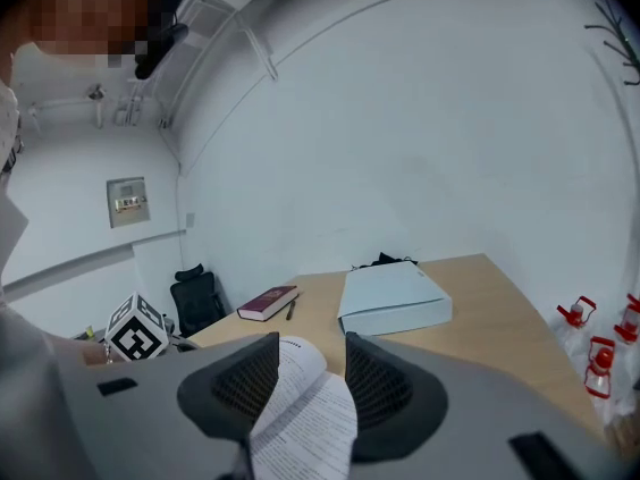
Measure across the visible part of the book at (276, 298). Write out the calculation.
Physical size ≈ 23.9 cm
Endpoints: (244, 318), (296, 287)
Apparent size = √((296 - 244)² + (318 - 287)²) = 61 px
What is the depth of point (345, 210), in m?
0.815
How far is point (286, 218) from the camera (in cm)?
102.5
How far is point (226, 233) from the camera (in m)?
1.443
